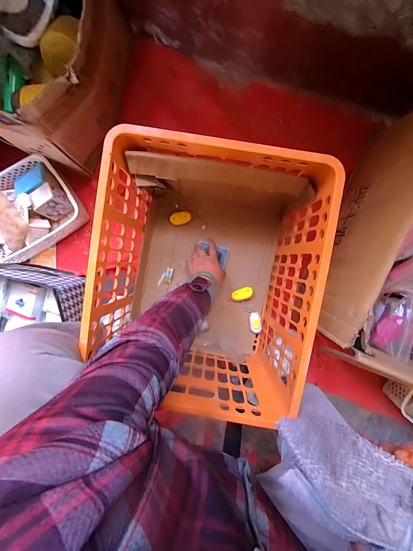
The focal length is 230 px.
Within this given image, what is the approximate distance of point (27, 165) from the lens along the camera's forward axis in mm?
590

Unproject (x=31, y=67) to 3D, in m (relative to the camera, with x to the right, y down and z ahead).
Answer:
(-0.363, -0.430, 0.475)

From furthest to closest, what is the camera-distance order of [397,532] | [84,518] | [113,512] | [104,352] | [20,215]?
[20,215] > [104,352] > [397,532] > [113,512] > [84,518]

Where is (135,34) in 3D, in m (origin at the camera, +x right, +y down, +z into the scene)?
(-0.185, -0.626, 0.598)

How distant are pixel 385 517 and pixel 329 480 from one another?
0.04 m

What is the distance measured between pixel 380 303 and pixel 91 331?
1.942 feet

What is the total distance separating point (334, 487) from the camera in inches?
7.42

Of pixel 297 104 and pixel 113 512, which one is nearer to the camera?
pixel 113 512

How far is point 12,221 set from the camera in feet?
1.93

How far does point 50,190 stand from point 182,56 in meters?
0.50

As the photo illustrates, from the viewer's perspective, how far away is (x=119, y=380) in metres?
0.21

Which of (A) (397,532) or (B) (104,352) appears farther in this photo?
(B) (104,352)

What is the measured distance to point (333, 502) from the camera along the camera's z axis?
0.614ft

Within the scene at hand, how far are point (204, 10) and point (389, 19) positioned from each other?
359 millimetres

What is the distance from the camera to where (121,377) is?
8.62 inches

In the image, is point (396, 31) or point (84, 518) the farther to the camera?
point (396, 31)

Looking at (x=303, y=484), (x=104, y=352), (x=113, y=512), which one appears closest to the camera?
(x=113, y=512)

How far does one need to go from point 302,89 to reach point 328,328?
64.7cm

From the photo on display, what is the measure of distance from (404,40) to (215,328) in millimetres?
739

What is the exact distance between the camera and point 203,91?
61.7cm

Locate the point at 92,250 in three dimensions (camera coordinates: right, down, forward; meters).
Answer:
(-0.191, -0.041, 0.384)

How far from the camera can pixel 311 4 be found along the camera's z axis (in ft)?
1.41

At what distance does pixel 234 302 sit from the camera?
66.1cm
